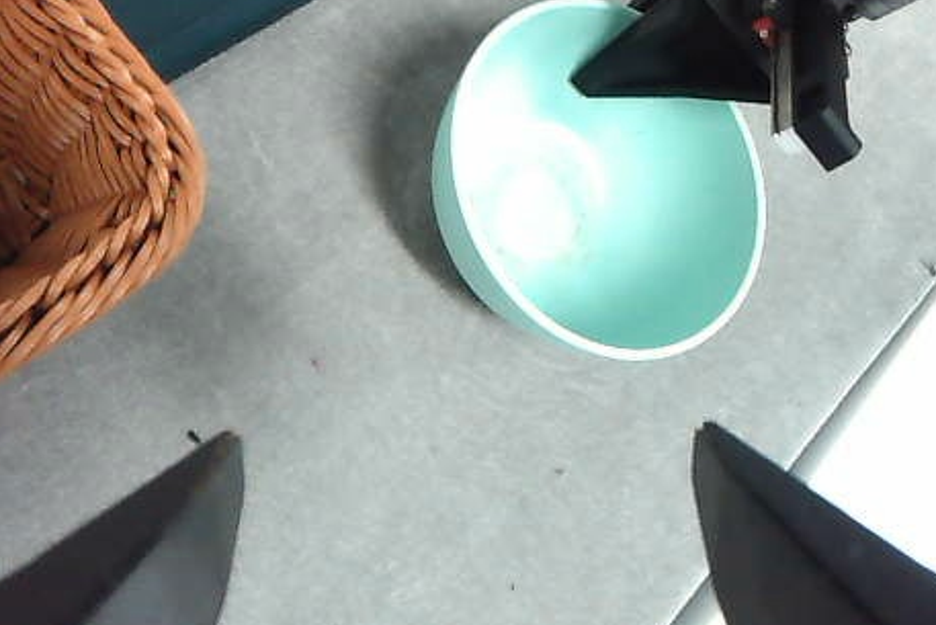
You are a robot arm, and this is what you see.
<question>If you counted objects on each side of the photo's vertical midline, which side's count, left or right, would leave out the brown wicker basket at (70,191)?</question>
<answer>right</answer>
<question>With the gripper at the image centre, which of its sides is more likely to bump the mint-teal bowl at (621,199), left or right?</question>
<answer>right</answer>
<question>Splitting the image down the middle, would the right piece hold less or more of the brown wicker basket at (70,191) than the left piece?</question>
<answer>less</answer>
